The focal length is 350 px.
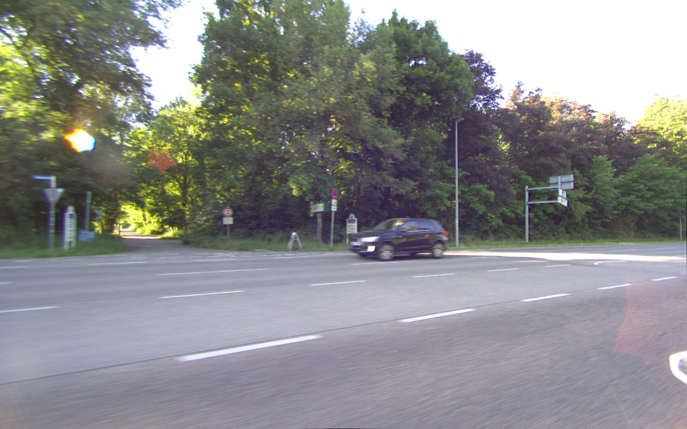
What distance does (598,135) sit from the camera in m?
35.7

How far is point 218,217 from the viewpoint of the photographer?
26.2 meters

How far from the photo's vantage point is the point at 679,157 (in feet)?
146

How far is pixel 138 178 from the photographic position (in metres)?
21.1

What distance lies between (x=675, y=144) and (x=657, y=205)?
912cm

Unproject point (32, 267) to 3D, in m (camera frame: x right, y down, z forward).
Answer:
(-8.58, 1.32, 9.63)

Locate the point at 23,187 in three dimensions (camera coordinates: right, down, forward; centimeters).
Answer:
(-1569, -140, 1716)

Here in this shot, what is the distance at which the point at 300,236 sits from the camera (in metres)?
23.8

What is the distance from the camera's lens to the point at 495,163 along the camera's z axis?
96.9 feet

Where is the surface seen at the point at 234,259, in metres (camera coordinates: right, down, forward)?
(-4.02, 1.45, 12.66)

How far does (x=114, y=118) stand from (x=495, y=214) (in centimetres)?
2777

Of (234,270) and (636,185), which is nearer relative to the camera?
(234,270)

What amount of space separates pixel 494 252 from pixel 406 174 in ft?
30.0

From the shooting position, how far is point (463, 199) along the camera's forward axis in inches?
1173

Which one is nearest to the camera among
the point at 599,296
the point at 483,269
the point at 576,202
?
the point at 599,296

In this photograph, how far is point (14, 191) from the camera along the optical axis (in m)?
16.5

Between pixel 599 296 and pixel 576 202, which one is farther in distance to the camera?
pixel 576 202

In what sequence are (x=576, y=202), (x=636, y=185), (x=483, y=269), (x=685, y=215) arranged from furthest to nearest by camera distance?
1. (x=685, y=215)
2. (x=636, y=185)
3. (x=576, y=202)
4. (x=483, y=269)

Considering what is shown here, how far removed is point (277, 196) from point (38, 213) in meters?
14.0

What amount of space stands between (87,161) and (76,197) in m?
2.38

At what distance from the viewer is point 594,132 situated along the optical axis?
38.0 m

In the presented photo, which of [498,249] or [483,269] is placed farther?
[498,249]

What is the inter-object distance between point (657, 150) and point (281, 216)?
4615 cm
